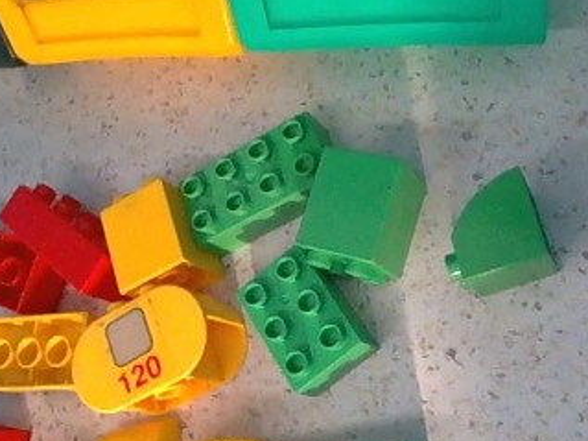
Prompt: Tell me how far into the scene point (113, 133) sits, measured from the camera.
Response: The depth of point (113, 133) is 360 mm.

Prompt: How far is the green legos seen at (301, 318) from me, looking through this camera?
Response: The green legos seen at (301, 318) is at a depth of 267 mm.

